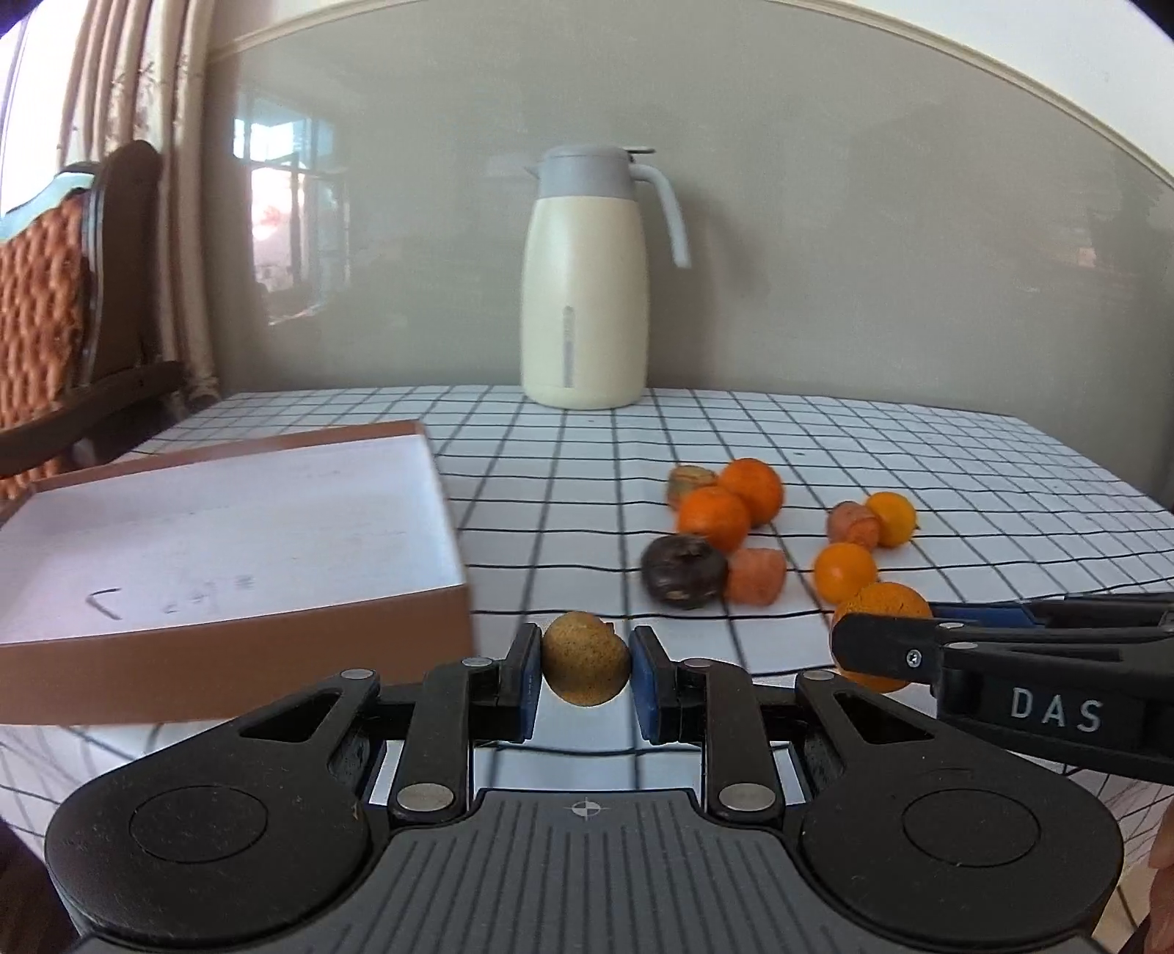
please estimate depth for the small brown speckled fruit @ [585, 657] It's 13.1 centimeters away.
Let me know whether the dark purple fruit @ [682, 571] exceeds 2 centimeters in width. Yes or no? yes
